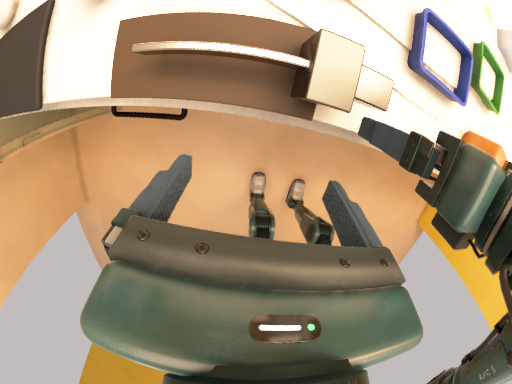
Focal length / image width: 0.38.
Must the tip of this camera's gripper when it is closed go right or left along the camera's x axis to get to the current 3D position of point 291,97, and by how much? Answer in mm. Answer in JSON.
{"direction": "right", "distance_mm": 32}

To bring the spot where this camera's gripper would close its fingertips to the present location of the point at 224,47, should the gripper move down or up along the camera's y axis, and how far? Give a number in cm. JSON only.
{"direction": "up", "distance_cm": 9.8}

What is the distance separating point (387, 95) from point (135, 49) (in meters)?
0.220

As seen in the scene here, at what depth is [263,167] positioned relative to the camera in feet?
3.889

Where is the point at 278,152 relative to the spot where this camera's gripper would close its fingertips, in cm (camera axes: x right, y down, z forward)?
(13.0, -22.4, 98.6)

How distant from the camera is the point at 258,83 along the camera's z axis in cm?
17.4

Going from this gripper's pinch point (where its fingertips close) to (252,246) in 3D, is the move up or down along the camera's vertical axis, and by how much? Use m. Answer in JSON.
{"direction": "down", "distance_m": 0.029}

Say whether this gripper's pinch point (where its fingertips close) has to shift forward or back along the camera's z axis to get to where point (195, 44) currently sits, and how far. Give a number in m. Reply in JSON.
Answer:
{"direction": "back", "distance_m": 0.037}

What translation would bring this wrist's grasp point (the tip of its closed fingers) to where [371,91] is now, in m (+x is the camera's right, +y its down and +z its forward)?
(0.093, -0.074, -0.023)

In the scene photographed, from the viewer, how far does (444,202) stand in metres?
0.076

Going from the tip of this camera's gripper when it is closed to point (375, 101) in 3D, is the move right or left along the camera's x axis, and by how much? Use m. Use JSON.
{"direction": "right", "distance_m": 0.098}

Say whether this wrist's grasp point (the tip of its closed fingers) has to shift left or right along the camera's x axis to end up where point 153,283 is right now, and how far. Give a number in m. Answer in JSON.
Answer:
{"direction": "left", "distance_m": 0.031}

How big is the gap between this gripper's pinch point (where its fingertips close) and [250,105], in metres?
0.084

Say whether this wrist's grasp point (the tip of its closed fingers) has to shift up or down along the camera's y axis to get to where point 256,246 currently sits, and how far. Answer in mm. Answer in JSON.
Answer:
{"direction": "down", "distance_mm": 29}

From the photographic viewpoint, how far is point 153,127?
1.036m

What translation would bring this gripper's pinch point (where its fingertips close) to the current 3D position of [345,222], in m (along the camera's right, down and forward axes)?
(0.055, 0.031, -0.034)

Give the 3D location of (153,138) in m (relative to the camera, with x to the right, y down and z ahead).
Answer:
(-0.639, -0.333, 1.070)

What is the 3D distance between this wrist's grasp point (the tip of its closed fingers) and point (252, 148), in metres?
1.003
